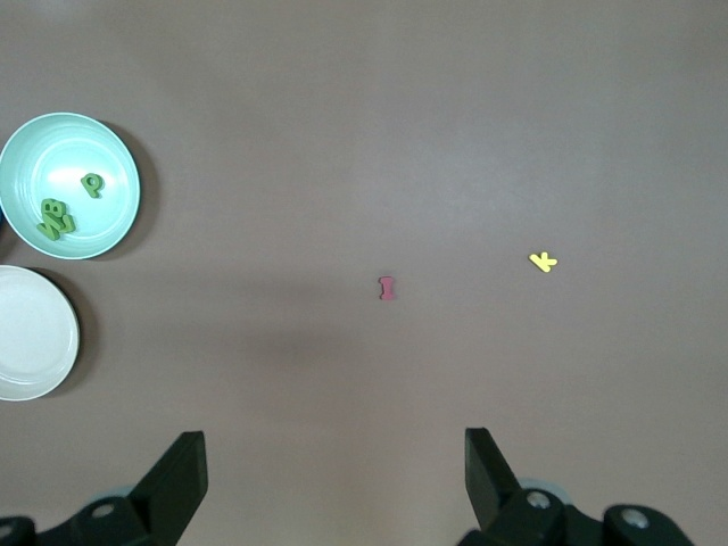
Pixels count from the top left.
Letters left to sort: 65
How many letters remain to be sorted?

65 letters

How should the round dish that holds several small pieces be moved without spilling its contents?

Keep it level and lift gently.

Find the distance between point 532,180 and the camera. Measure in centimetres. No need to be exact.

60 cm

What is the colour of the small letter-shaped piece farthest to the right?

The piece farthest to the right is yellow.

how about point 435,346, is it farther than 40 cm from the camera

Yes

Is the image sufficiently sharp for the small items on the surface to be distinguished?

Yes, the image is reasonably sharp and the small items are clearly distinguishable.

